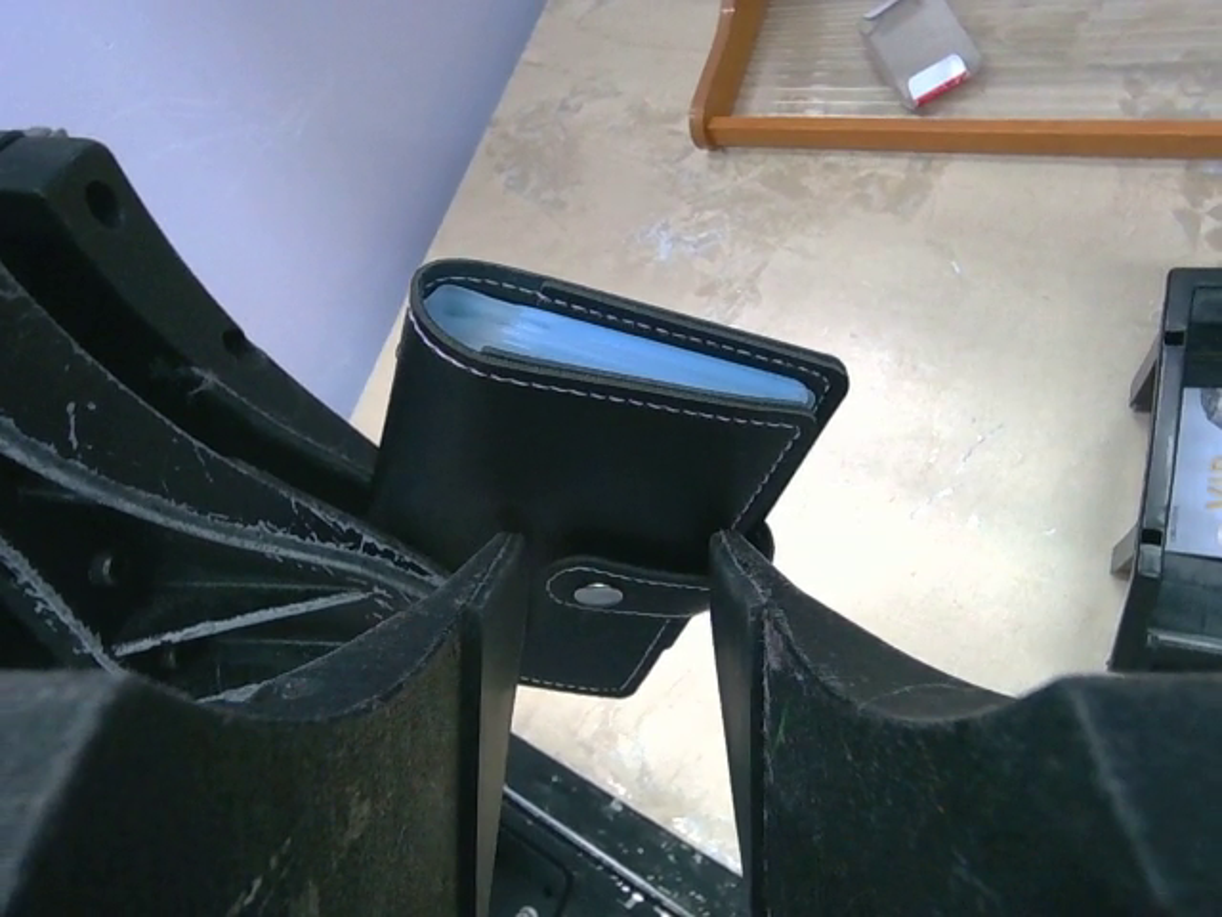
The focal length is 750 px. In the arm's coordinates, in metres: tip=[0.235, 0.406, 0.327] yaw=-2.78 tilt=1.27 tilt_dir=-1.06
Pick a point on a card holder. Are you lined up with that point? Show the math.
Card holder: at (608, 428)
Going straight down, the gripper lands at: (617, 548)
Error right in the picture: about 0.013 m
Error up in the picture: about 0.011 m
Picture right, in the arm's axes = (cos(yaw), sin(yaw)) = (cos(-2.78), sin(-2.78)) = (-0.935, -0.354)
Picture up, in the arm's axes = (-sin(yaw), cos(yaw)) = (0.354, -0.935)
Move = error right * picture right + error up * picture up = 0.013 * (-0.935, -0.354) + 0.011 * (0.354, -0.935) = (-0.008, -0.015) m
New position = tip + move = (0.235, 0.406) + (-0.008, -0.015) = (0.227, 0.391) m
Length of the move = sqrt((-0.008)^2 + (-0.015)^2) = 0.017 m
Lined up (within 0.02 m)? 0.017 < 0.02, so yes
